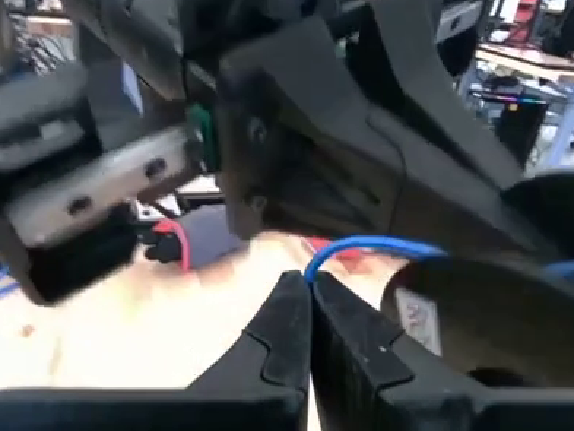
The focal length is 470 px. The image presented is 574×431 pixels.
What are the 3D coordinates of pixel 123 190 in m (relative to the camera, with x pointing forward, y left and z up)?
(0.123, 0.043, 0.007)

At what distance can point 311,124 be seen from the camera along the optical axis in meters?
0.112

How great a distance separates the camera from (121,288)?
0.476 metres

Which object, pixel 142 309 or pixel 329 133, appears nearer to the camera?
pixel 329 133

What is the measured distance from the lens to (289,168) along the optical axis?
13.3 centimetres

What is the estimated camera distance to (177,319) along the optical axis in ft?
1.472

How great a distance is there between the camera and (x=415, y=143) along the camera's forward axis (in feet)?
0.363

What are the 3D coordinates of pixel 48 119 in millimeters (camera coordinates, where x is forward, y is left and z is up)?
(99, 52, 21)

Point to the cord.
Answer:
(380, 243)

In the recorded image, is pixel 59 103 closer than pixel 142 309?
Yes

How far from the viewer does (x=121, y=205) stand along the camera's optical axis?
0.132 metres

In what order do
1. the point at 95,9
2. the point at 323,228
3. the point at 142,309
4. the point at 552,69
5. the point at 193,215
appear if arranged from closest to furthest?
the point at 323,228 < the point at 95,9 < the point at 142,309 < the point at 193,215 < the point at 552,69

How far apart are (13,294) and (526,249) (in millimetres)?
474

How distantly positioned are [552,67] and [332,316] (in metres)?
3.226

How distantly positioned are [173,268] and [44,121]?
1.423 ft

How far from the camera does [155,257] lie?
491 millimetres

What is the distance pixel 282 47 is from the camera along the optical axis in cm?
11.3

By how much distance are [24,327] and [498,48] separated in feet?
11.596
